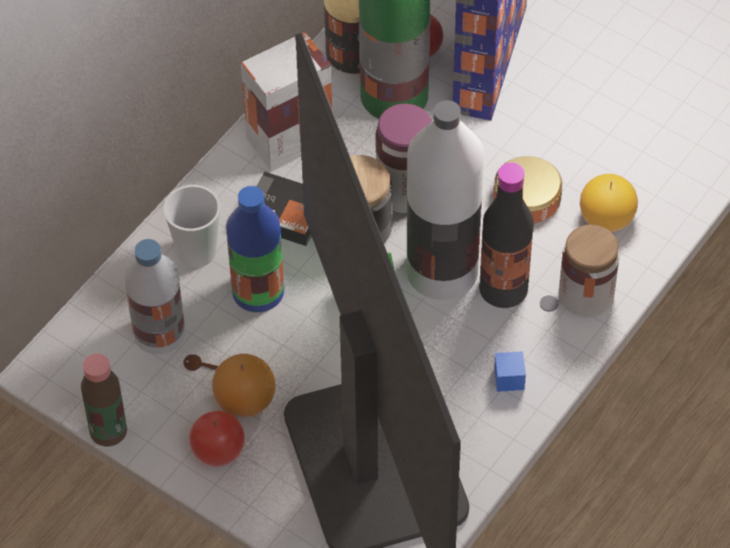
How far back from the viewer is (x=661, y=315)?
3.762 metres

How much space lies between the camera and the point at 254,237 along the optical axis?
2.825 meters

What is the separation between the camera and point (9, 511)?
3575 millimetres

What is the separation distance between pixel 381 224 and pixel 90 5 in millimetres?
651

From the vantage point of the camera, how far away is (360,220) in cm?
247.6

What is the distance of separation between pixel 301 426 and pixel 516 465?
25.5 cm

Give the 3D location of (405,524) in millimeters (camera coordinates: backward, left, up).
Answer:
(-2763, -46, -284)

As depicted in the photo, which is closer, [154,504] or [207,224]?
[207,224]

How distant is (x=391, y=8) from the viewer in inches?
115.29

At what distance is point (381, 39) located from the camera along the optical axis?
298.0 centimetres

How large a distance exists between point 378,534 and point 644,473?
36.81 inches

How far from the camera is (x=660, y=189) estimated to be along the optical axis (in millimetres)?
3043

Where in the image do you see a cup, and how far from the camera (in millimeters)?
(193, 224), 2987 millimeters

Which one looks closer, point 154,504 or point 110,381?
point 110,381

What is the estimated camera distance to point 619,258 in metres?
2.877

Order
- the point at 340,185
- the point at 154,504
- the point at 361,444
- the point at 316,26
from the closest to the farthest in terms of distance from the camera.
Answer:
the point at 340,185 → the point at 361,444 → the point at 154,504 → the point at 316,26

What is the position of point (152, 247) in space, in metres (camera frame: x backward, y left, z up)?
(-2.788, 0.243, 0.031)

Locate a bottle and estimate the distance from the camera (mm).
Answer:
(103, 402), 2757 mm

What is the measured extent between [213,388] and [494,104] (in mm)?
554
